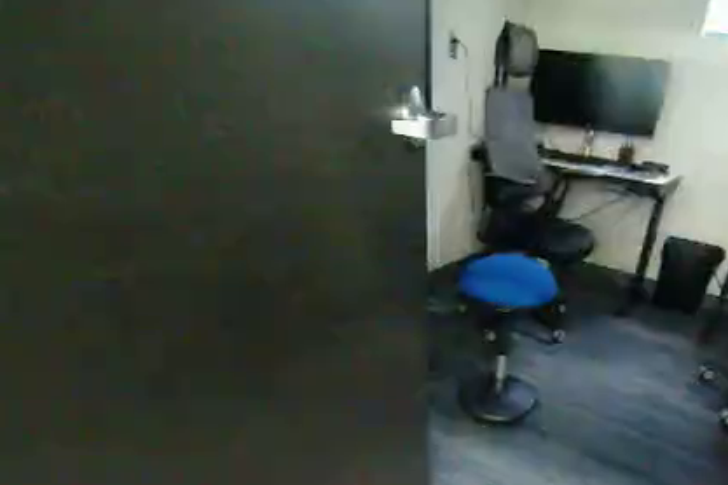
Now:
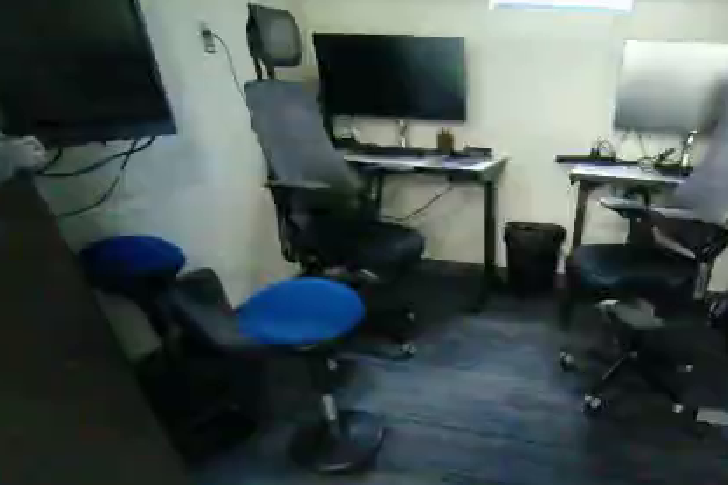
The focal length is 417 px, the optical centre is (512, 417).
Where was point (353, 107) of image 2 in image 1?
[552, 116]
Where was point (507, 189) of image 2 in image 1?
[674, 206]
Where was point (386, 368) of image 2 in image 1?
[537, 349]
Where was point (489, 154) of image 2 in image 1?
[666, 171]
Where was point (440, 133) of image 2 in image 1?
[623, 147]
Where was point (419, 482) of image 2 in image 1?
[561, 449]
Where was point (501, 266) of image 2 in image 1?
[651, 278]
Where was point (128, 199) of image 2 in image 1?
hidden
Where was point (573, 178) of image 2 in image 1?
out of view
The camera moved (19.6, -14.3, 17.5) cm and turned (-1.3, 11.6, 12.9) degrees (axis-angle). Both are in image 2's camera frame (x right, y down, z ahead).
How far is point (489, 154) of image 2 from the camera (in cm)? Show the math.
Match in image 1: (666, 171)
Lens distortion: small
Corrected for the turn = (666, 171) rotated by (1.3, -11.6, -12.9) degrees = (521, 150)
Shift in x = 521 - 489 = 32 px
Pixels from centre = 521 - 512 = 9 px
Depth = (focal length · move right - pixels from centre · move ahead) / shift = (417 · 19.6 - 9 · 17.5) / 32 = (8173.2 - 157.5) / 32 = 8015.7 / 32 = 250.5 cm
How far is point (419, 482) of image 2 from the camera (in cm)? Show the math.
Match in image 1: (561, 449)
Lens distortion: small
Corrected for the turn = (561, 449) rotated by (1.3, -11.6, -12.9) degrees = (482, 437)
Shift in x = 482 - 419 = 63 px
Pixels from centre = 482 - 512 = -30 px
Depth = (focal length · move right - pixels from centre · move ahead) / shift = (417 · 19.6 - (-30) · 17.5) / 63 = (8173.2 - (-525)) / 63 = 8698.2 / 63 = 138.1 cm
